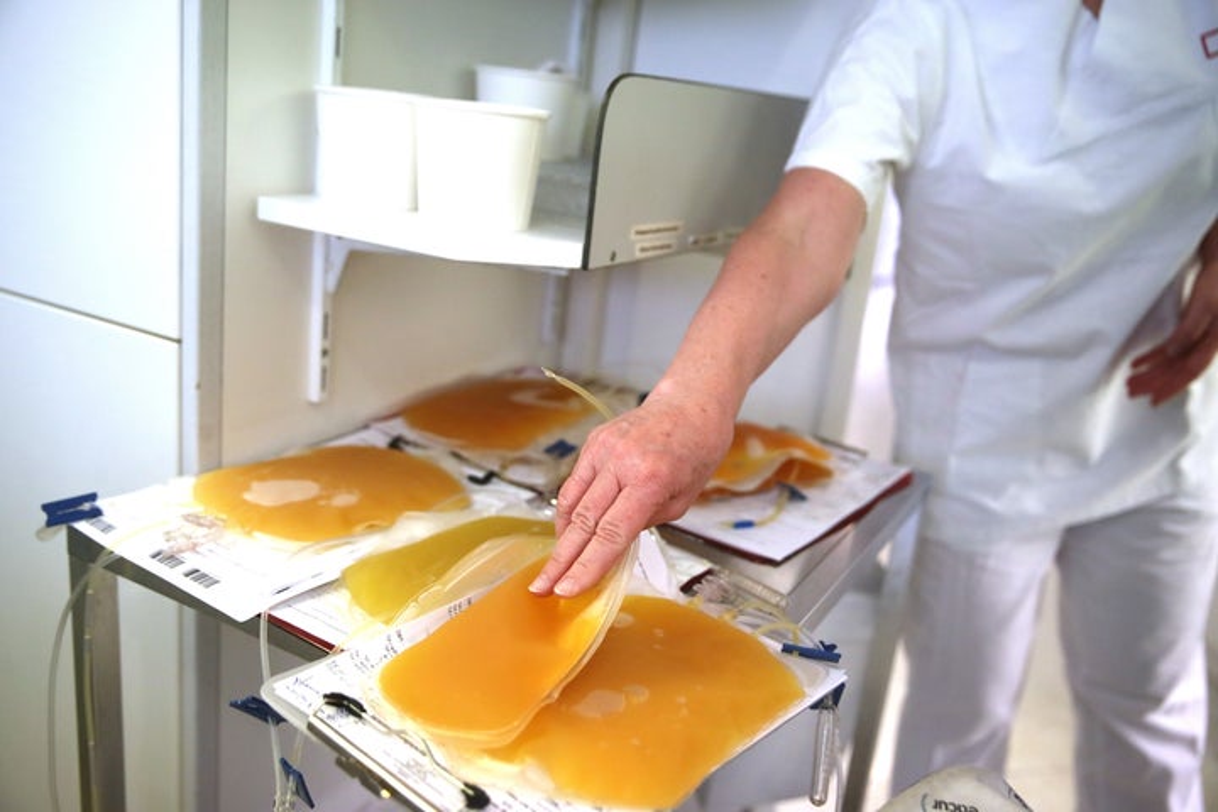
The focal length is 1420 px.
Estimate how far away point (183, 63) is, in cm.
125.8
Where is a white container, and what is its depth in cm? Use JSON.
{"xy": [477, 163], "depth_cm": 128.2}
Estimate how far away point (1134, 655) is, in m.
1.67
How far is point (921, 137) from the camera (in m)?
1.42
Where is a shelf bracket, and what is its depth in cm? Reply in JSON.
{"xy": [323, 307], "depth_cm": 144.0}
